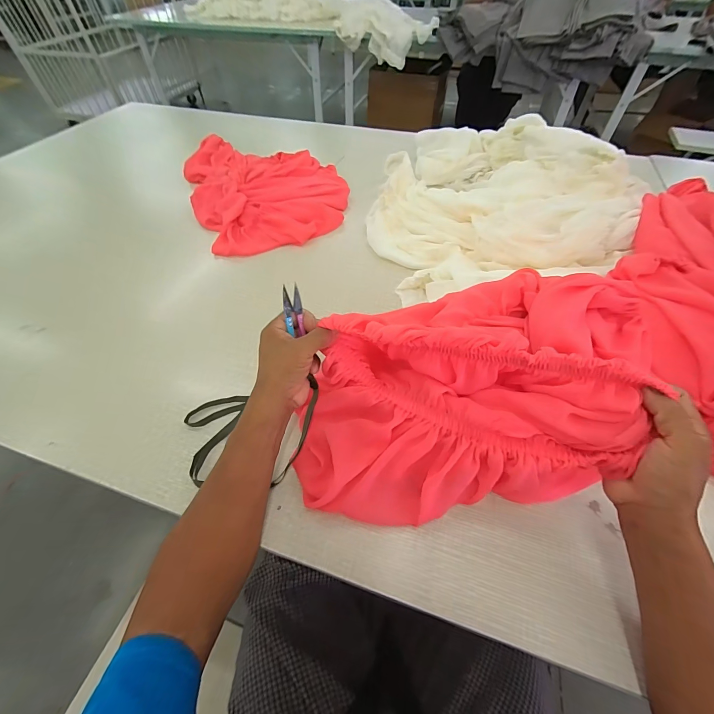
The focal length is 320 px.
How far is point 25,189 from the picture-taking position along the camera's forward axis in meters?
1.168

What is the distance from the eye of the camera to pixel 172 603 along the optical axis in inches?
10.74

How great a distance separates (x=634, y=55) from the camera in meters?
1.473

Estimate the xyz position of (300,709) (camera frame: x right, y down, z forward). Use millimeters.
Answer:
(-68, 425, 382)

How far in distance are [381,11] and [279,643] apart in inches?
99.36

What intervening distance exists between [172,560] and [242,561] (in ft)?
0.199

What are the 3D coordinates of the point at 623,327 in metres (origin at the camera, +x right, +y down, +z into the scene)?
(0.340, -0.037, 0.405)

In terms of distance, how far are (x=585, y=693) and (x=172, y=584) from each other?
40.42 inches

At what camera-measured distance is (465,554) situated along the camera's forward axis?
335mm

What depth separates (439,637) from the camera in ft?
1.800

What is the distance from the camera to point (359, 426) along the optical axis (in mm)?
356

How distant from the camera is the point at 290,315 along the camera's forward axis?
1.181 feet

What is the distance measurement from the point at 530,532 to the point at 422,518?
0.399 ft

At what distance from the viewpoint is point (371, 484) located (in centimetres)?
34.5

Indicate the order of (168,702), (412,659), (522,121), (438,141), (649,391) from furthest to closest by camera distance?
(438,141)
(522,121)
(412,659)
(649,391)
(168,702)

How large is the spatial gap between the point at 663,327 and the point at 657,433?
228mm

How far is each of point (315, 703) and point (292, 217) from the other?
2.521 ft

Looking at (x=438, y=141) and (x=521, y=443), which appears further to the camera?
(x=438, y=141)

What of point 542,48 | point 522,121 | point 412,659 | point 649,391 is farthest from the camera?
point 542,48

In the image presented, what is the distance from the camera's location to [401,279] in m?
0.591

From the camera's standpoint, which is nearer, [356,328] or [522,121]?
[356,328]

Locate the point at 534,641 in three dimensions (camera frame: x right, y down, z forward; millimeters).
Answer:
(165, 263, 293)

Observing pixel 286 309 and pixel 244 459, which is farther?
pixel 286 309
